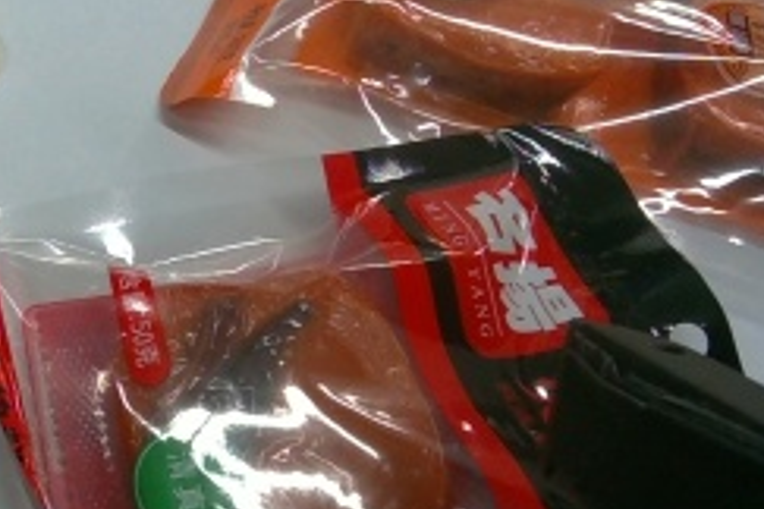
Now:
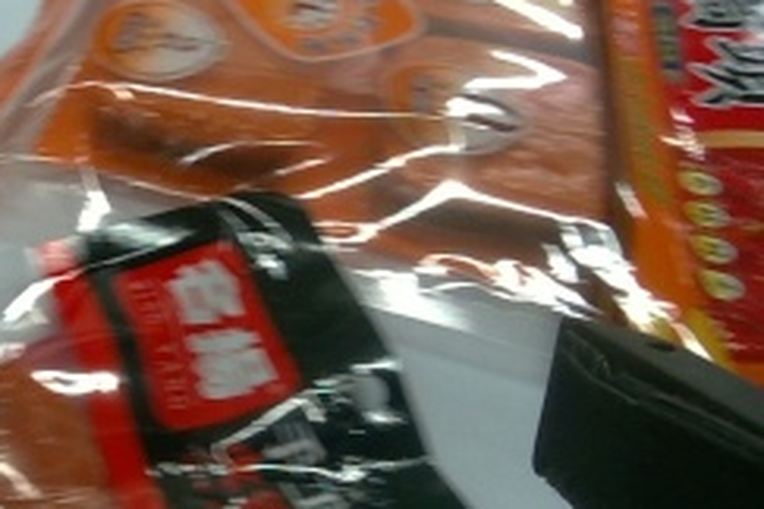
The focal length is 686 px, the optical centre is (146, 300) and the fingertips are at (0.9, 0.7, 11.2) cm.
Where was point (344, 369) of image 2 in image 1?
[657, 317]
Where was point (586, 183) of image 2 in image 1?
out of view
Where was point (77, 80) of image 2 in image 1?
out of view
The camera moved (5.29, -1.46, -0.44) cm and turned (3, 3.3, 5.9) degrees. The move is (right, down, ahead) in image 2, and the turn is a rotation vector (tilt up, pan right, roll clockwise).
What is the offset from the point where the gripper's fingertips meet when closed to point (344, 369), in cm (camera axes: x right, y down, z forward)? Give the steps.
Match in image 1: (657, 317)
Lens distortion: small
With the camera's turn undone = (657, 317) rotated by (-3, -3.3, -5.9) degrees = (599, 303)
Parallax in x = 599 - 344 = 255 px
Pixels from centre = 599 - 146 = 453 px
Depth = (focal length * move right - pixels from centre * move ahead) / parallax = (686 * 5.29 - 453 * (-0.44)) / 255 = (3628.94 - (-199.32)) / 255 = 3828.26 / 255 = 15.0 cm
Right of the camera = (x - centre x) * depth / focal length = (344 - 146) * 15.0 / 686 = 4.3 cm
Down from the camera = (y - centre y) * depth / focal length = (369 - 300) * 15.0 / 686 = 1.5 cm
From the fingertips = (right, down, depth) - fingertips = (4.3, 1.5, 15.0) - (0.9, 0.7, 11.2) = (3.4, 0.8, 3.8) cm
If I closed now, would that point be between the fingertips? no
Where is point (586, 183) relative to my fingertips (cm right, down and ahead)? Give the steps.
Match in image 1: out of view, so can't triangulate
Estimated depth: about 17.3 cm
Right of the camera = (x - centre x) * depth / focal length = (586 - 146) * 17.3 / 686 = 11.1 cm
Down from the camera = (y - centre y) * depth / focal length = (183 - 300) * 17.3 / 686 = -3.0 cm
From the fingertips = (right, down, depth) - fingertips = (11.1, -3.0, 17.3) - (0.9, 0.7, 11.2) = (10.2, -3.7, 6.1) cm
If I closed now, would that point be between the fingertips? no
